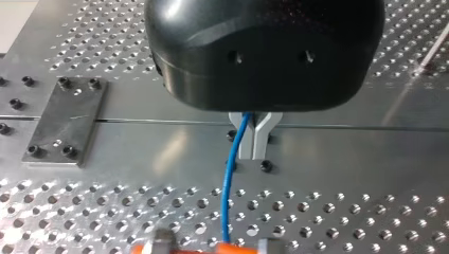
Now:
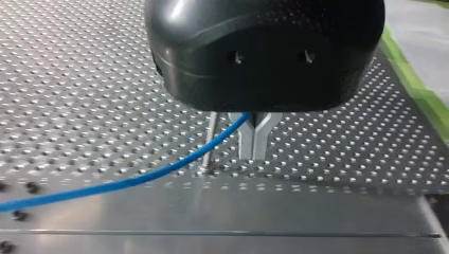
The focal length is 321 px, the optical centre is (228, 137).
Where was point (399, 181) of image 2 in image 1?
out of view
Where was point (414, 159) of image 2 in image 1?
out of view
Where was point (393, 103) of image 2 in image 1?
out of view
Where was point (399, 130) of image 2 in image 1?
out of view
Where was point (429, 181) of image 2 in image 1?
out of view
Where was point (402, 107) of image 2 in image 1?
out of view
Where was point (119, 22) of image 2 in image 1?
out of view
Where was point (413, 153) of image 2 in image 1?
out of view
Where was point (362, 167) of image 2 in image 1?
out of view
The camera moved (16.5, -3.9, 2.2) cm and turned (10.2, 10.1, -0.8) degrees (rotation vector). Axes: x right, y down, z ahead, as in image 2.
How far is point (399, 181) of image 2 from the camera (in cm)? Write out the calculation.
Match in image 1: out of view, so can't triangulate
Estimated depth ≈ 38.6 cm
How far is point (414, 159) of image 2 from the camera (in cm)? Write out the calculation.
Match in image 1: out of view, so can't triangulate
Estimated depth ≈ 41.5 cm
